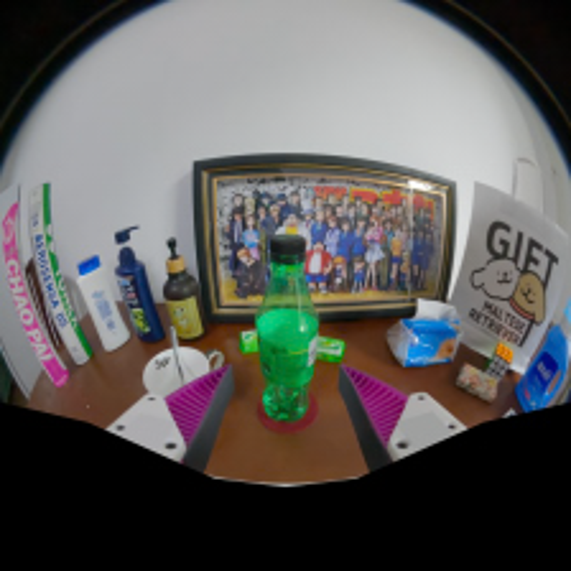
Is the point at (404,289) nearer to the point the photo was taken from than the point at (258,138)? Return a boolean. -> false
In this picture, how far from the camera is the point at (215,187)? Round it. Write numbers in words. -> forty centimetres
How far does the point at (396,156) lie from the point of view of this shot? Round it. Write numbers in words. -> forty-three centimetres
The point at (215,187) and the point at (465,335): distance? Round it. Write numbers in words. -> sixty-four centimetres
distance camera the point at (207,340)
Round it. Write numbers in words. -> forty-four centimetres
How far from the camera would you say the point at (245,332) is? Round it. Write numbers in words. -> forty-two centimetres
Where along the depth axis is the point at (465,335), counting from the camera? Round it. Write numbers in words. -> thirty-eight centimetres
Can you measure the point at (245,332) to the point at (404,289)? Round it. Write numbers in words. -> thirty-eight centimetres
